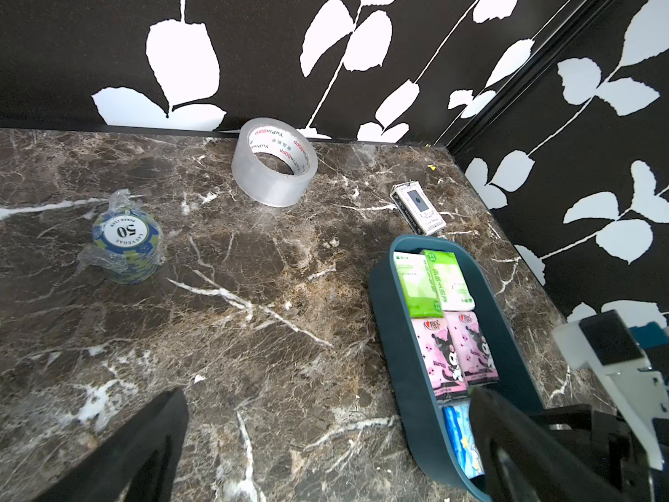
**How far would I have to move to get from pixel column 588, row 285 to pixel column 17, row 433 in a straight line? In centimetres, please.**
86

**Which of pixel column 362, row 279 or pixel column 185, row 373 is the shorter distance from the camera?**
pixel column 185, row 373

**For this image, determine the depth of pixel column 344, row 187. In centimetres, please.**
44

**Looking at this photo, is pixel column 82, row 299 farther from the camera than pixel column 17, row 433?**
yes

